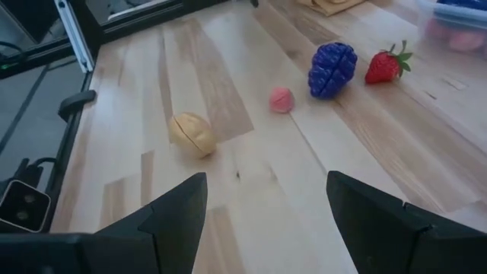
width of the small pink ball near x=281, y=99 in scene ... 2.9 centimeters
